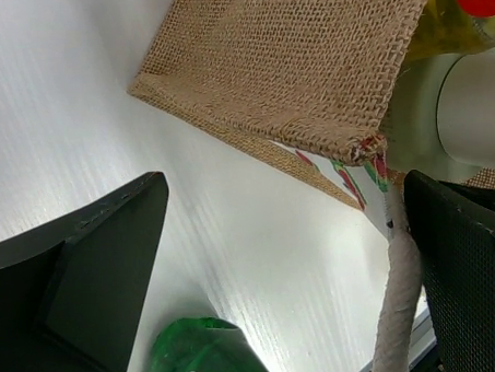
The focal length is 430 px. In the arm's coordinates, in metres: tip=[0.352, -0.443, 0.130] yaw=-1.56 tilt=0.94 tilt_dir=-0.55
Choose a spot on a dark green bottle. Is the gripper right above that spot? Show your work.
Dark green bottle: at (199, 353)
Going straight down, the gripper lands at: (281, 182)
Error right in the picture ≈ 0.001 m
Error up in the picture ≈ -0.109 m
Picture right, in the arm's axes = (cos(yaw), sin(yaw)) = (cos(-1.56), sin(-1.56)) = (0.011, -1.000)
Picture up, in the arm's axes = (-sin(yaw), cos(yaw)) = (1.000, 0.011)
Move = error right * picture right + error up * picture up = 0.001 * (0.011, -1.000) + (-0.109) * (1.000, 0.011) = (-0.109, -0.002) m
Target = tip + move = (0.352, -0.443) + (-0.109, -0.002) = (0.243, -0.445) m
Distance to move = sqrt((-0.109)^2 + (-0.002)^2) = 0.109 m
Lined up (within 0.02 m)? 0.109 >= 0.02, so no
